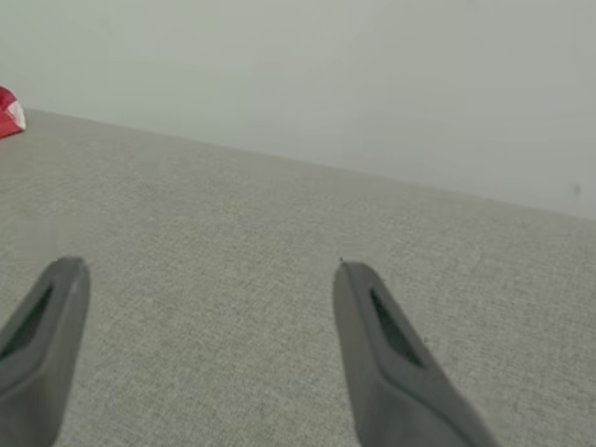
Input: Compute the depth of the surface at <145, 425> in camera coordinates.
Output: 21.4 centimetres
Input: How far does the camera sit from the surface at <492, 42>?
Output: 57.3 centimetres
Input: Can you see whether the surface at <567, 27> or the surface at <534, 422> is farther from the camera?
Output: the surface at <567, 27>
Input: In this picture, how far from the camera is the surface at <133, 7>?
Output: 71.7 centimetres
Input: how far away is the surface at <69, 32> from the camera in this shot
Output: 78.5 centimetres
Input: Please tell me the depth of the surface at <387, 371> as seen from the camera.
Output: 8.8 centimetres
